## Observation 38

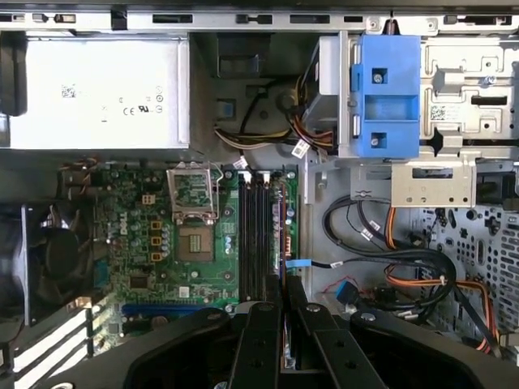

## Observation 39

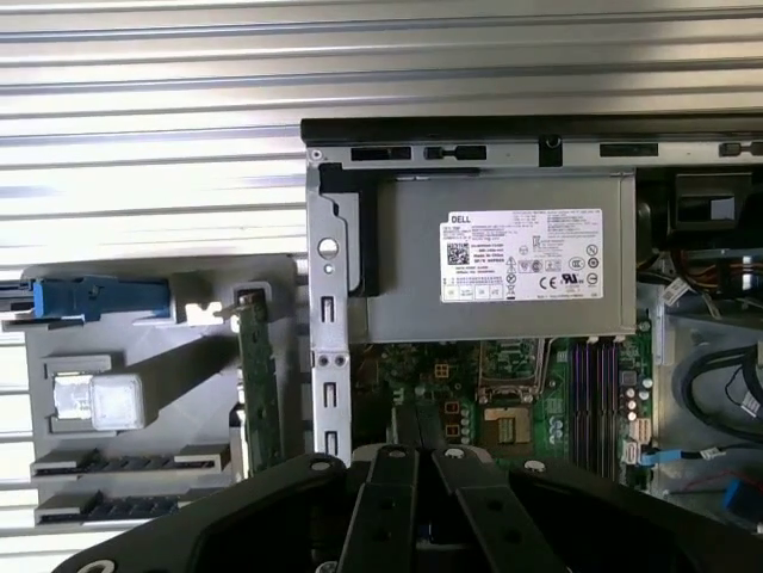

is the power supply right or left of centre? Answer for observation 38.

Left

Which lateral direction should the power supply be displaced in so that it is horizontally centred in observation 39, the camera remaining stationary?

Left

